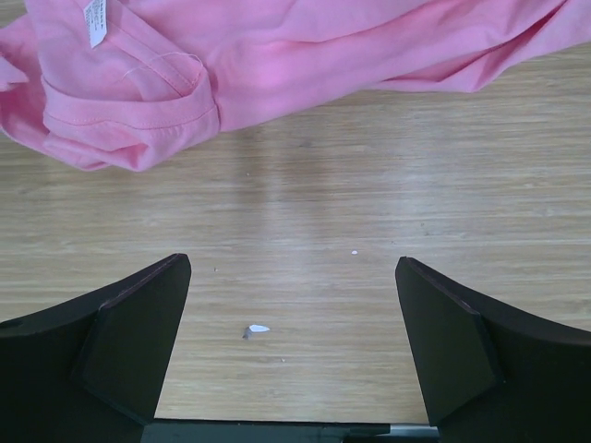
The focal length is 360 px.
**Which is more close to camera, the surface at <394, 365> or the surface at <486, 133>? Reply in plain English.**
The surface at <486, 133>, by the look of it.

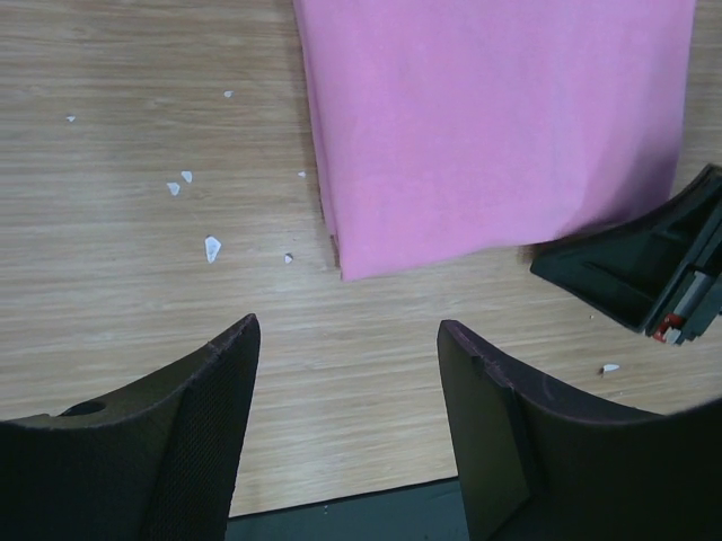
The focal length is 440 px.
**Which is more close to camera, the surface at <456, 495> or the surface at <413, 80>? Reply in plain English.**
The surface at <413, 80>, by the look of it.

